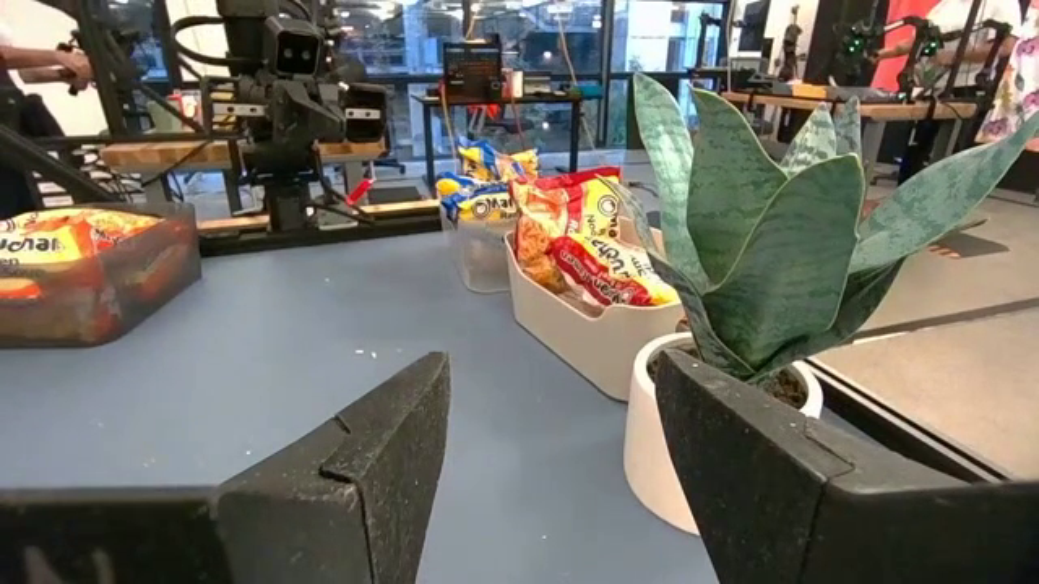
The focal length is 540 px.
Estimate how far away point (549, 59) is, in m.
3.95
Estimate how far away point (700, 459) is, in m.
0.09
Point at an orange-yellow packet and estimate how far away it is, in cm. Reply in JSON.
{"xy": [569, 205], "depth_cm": 45.7}
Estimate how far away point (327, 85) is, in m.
0.54
